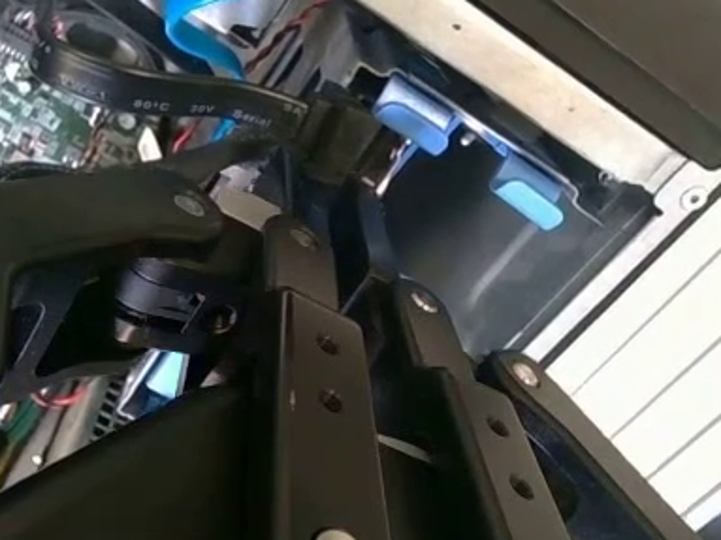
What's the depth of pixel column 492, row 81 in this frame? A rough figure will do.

Its depth is about 14 cm.

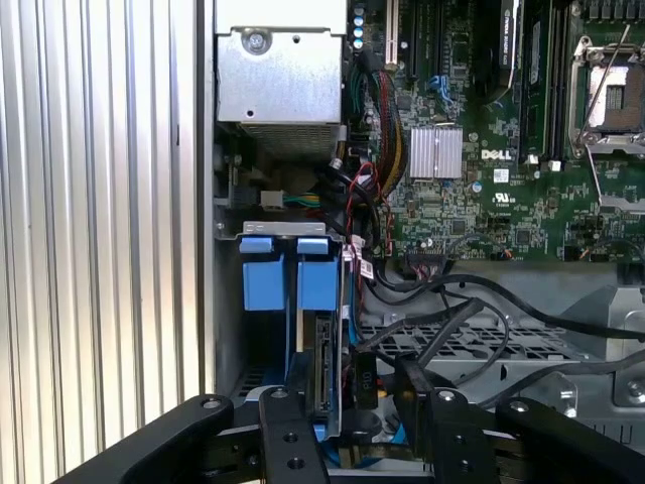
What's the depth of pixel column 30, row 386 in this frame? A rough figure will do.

Its depth is about 37 cm.

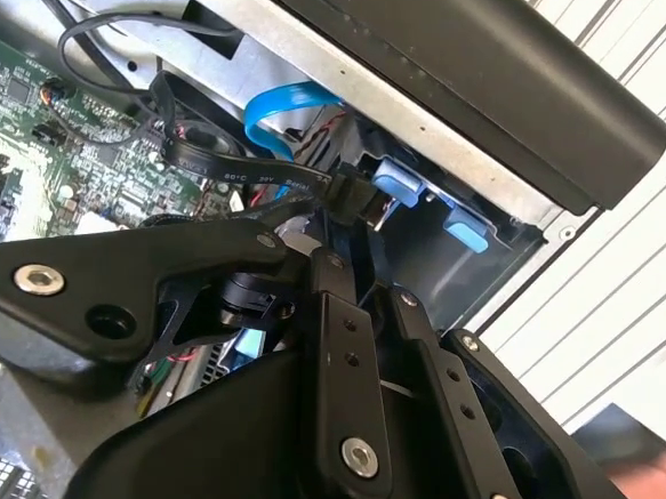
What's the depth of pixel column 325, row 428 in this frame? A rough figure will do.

Its depth is about 7 cm.

